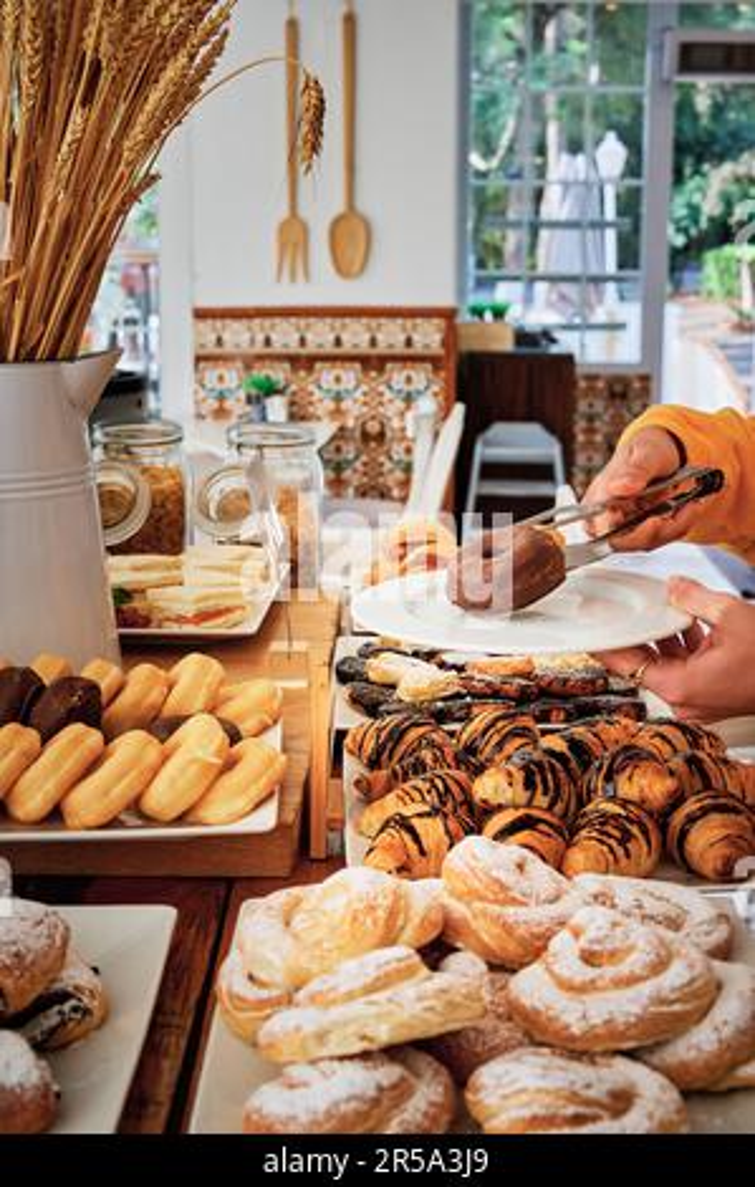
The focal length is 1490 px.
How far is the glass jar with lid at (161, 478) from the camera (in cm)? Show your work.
Endpoints: (139, 421), (149, 554)
True span ≈ 16.8 cm
Span in the image = √((149 - 139)² + (554 - 421)²) = 133 px
Distance from the camera = focal length × true span / span in the image = 1490 × 16.8 / 133 = 188.2 cm
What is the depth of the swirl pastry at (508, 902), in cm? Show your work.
Endpoints: (441, 900), (576, 901)
True span ≈ 7.8 cm
Span in the image = √((576 - 441)² + (901 - 900)²) = 135 px
Distance from the camera = focal length × true span / span in the image = 1490 × 7.8 / 135 = 86.1 cm
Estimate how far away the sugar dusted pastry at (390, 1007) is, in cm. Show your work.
Endpoints: (257, 1035), (489, 978)
True span ≈ 11.8 cm
Span in the image = √((489 - 257)² + (1035 - 978)²) = 239 px
Distance from the camera = focal length × true span / span in the image = 1490 × 11.8 / 239 = 73.6 cm
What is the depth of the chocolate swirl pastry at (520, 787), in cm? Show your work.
Endpoints: (474, 780), (582, 787)
True span ≈ 7.9 cm
Span in the image = √((582 - 474)² + (787 - 780)²) = 108 px
Distance from the camera = focal length × true span / span in the image = 1490 × 7.9 / 108 = 109.0 cm
